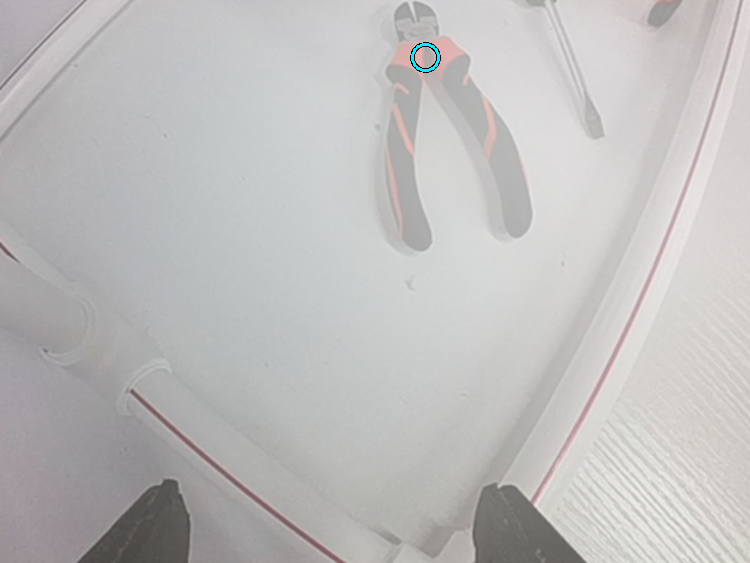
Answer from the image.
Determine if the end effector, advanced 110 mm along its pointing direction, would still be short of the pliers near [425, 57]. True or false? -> true
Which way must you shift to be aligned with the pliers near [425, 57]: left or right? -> right
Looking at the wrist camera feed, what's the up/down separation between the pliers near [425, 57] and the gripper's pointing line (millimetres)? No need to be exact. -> 46 mm up
